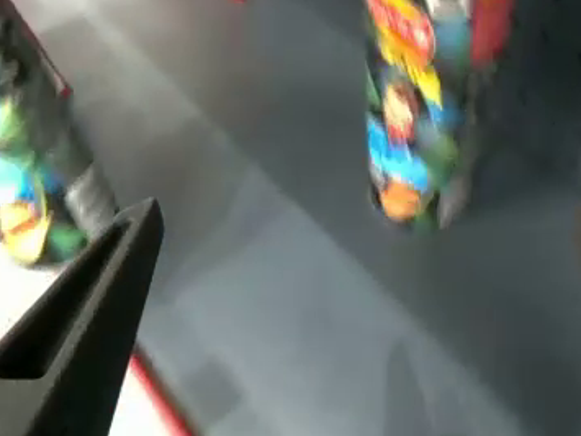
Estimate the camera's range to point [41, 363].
approximately 8.7 cm
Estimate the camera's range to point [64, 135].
approximately 27.3 cm
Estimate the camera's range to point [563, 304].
approximately 32.3 cm
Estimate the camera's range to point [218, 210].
approximately 39.5 cm
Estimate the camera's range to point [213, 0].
approximately 52.2 cm
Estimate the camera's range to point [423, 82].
approximately 26.0 cm
